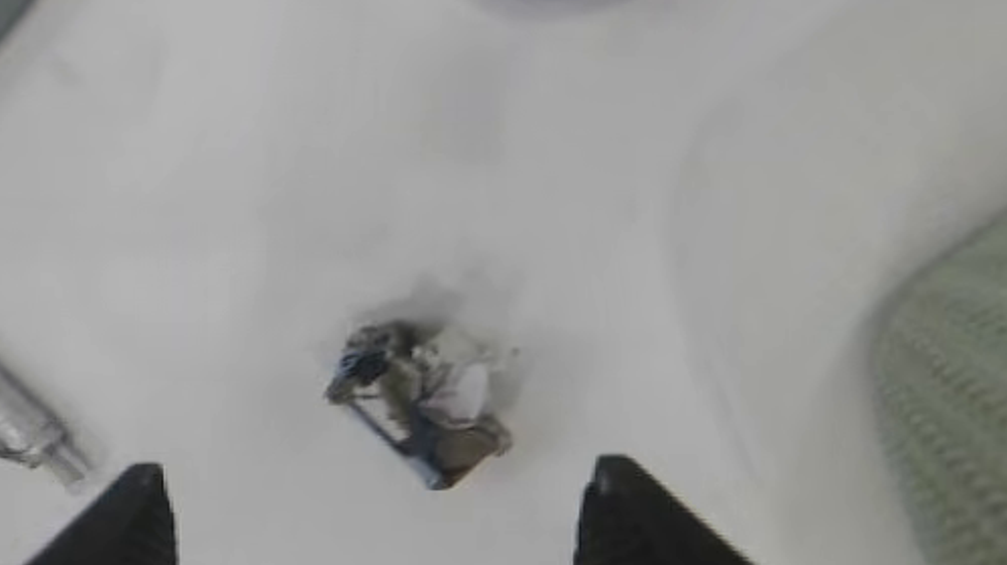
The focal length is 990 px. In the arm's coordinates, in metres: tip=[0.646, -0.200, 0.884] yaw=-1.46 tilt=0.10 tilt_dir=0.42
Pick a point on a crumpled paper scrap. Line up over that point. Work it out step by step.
Crumpled paper scrap: at (422, 394)
Spot straight below the gripper: (377, 256)
Offset right in the picture ≈ 0.010 m
Offset up in the picture ≈ -0.022 m
Picture right, in the arm's axes = (cos(yaw), sin(yaw)) = (cos(-1.46), sin(-1.46)) = (0.111, -0.994)
Picture up, in the arm's axes = (-sin(yaw), cos(yaw)) = (0.994, 0.111)
Move = offset right × picture right + offset up × picture up = 0.010 × (0.111, -0.994) + (-0.022) × (0.994, 0.111) = (-0.021, -0.012) m
Goal = tip + move = (0.646, -0.200) + (-0.021, -0.012) = (0.625, -0.212) m
Distance to move = √((-0.021)² + (-0.012)²) = 0.024 m
Lined up to begin with (within 0.02 m)? 0.024 ≥ 0.02, so no
